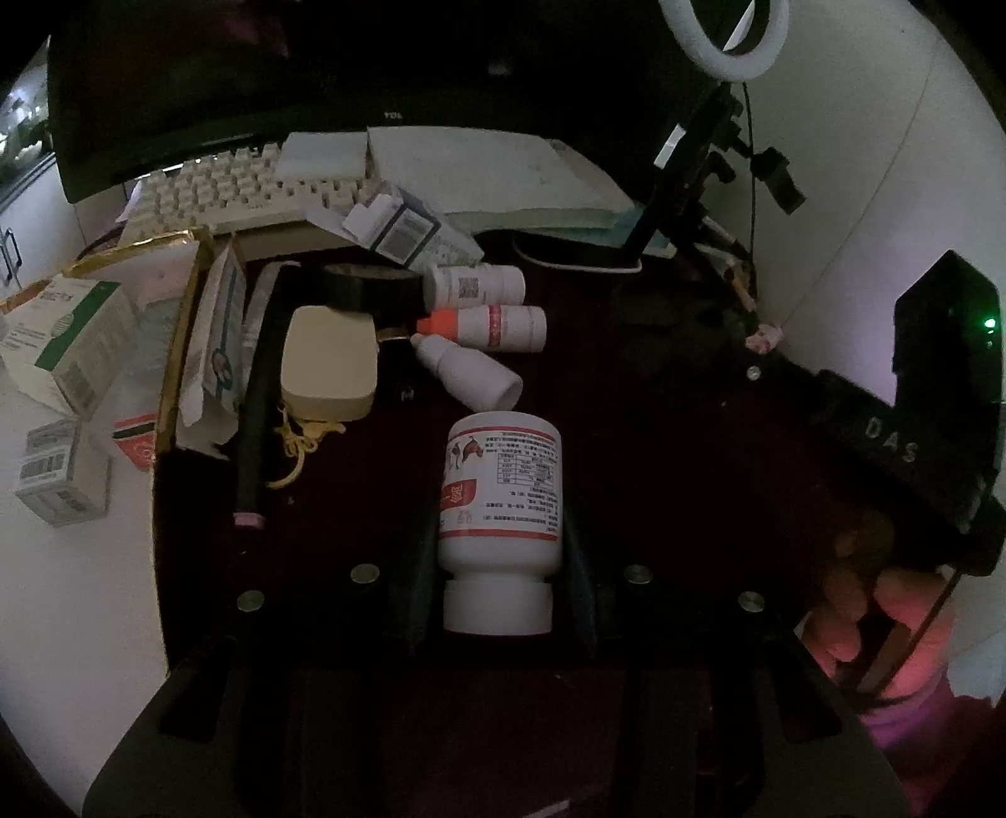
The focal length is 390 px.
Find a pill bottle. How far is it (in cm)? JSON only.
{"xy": [501, 498], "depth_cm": 9.6}
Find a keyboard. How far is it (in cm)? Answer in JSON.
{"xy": [232, 191], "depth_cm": 21.7}
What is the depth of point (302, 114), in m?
0.237
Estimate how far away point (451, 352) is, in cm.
18.6
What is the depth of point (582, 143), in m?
0.368
